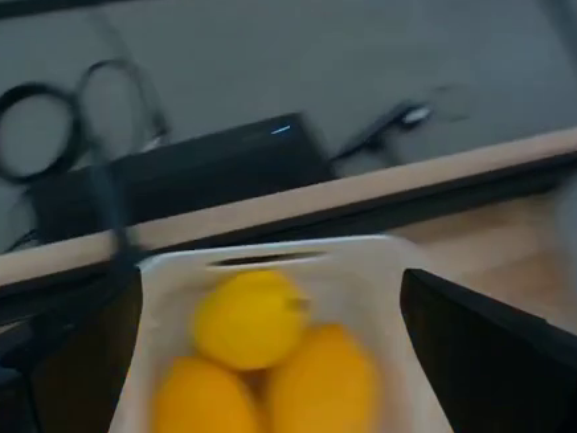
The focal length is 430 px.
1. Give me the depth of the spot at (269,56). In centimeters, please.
Looking through the camera, the spot at (269,56) is about 129.9 cm away.
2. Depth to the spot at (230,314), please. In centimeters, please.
The camera is separated from the spot at (230,314) by 19.9 cm.
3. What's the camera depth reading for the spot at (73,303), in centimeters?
The picture puts the spot at (73,303) at a depth of 7.9 cm.
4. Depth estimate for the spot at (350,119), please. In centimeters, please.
The spot at (350,119) is at a depth of 128.1 cm.
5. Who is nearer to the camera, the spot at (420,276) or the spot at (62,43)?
Checking the spot at (420,276) against the spot at (62,43), the one with less depth is the spot at (420,276).
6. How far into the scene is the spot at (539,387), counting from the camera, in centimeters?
The camera sees the spot at (539,387) at a depth of 7.0 cm.
